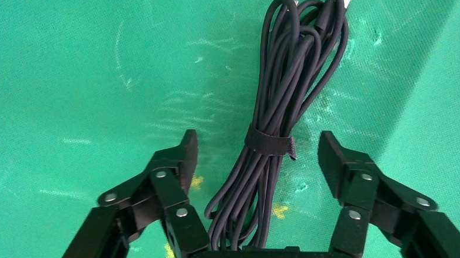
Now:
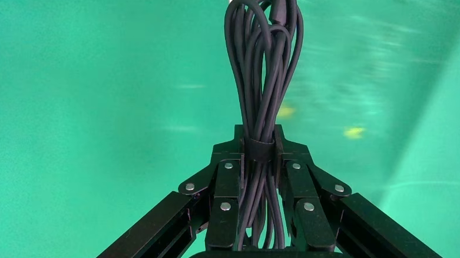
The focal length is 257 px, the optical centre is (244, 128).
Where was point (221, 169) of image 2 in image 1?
on the gripper
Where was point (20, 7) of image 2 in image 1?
out of view
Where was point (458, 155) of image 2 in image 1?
hidden
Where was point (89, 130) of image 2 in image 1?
out of view
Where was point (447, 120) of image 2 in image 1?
hidden
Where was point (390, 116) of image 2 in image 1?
hidden
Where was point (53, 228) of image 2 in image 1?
out of view
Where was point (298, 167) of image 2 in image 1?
on the gripper
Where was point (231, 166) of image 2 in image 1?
on the gripper
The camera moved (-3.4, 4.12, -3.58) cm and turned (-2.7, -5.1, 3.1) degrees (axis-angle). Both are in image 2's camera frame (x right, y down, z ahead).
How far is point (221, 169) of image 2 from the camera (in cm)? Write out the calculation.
Same point in image 1: it moves with the camera, so can't triangulate
Estimated depth ≈ 11.9 cm
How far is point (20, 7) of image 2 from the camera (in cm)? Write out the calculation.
Same point in image 1: out of view, so can't triangulate
Estimated depth ≈ 21.6 cm
